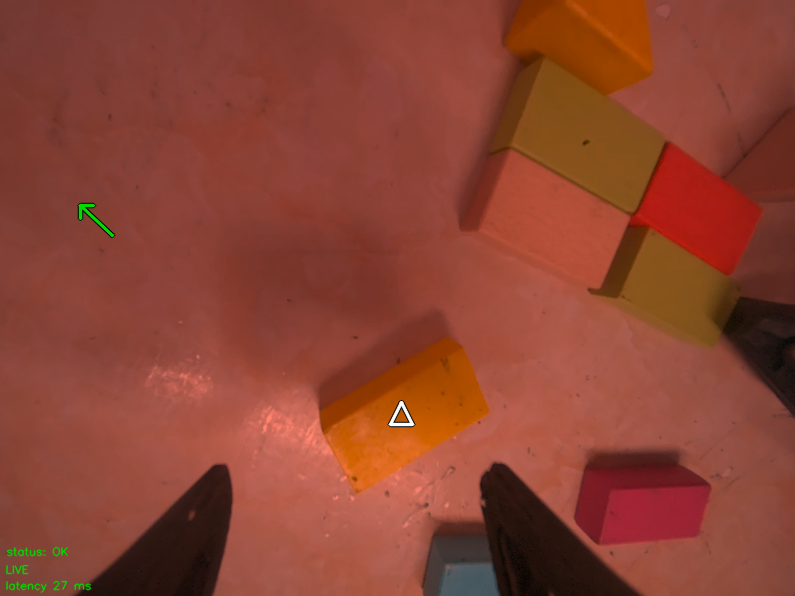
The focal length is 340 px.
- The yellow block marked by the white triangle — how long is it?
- roughly 60 mm
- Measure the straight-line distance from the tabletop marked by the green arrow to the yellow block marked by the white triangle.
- roughly 128 mm
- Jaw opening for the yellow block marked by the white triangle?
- roughly 33 mm
